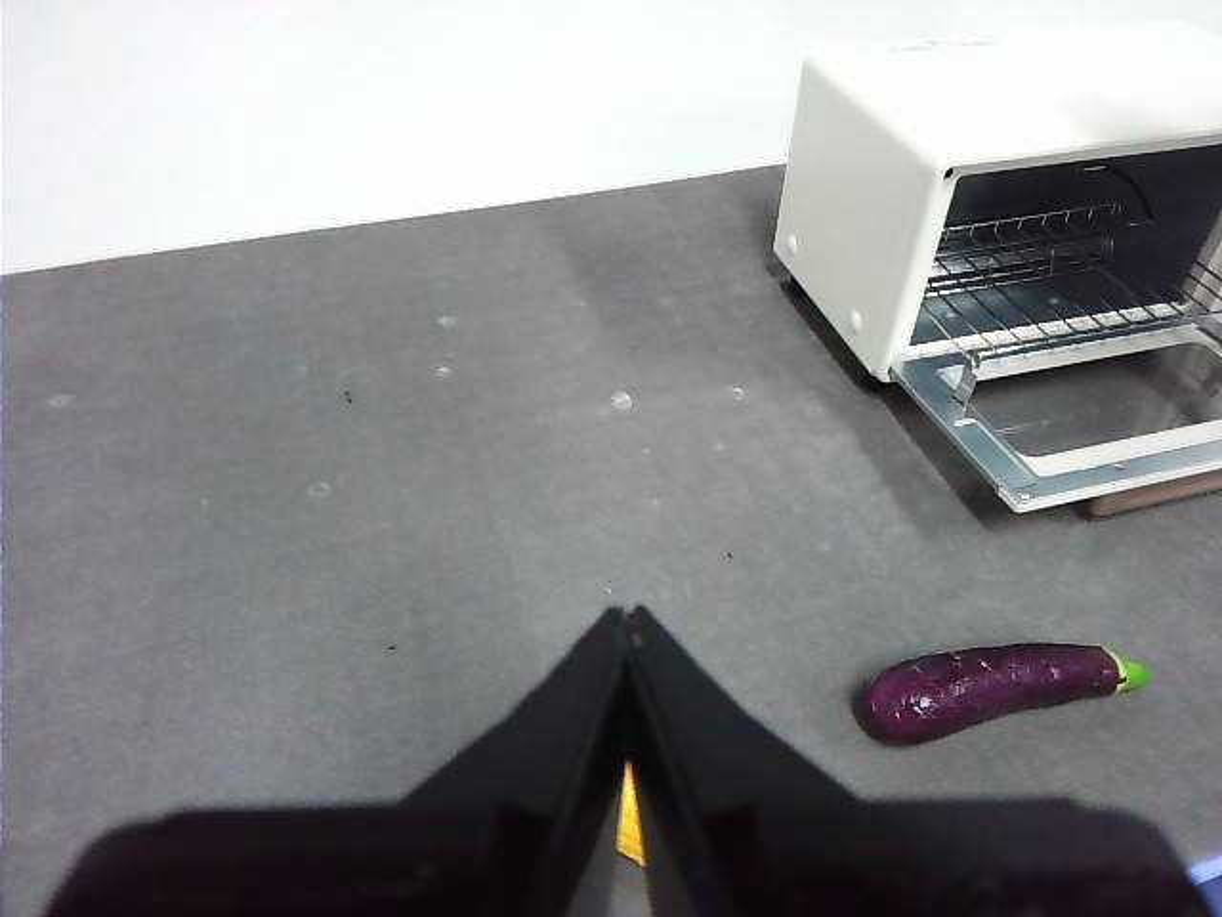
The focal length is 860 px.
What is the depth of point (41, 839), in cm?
42.2
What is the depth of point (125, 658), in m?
0.498
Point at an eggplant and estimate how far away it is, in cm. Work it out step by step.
Position in the image: (936, 696)
Endpoints: (861, 714), (1111, 651)
Apparent size = sqrt((1111 - 861)^2 + (714 - 651)^2) = 258 px
Physical size ≈ 14.9 cm
Depth = focal length * physical size / apparent size = 860 * 14.9 / 258 = 49.7 cm
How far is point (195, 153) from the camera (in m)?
0.778
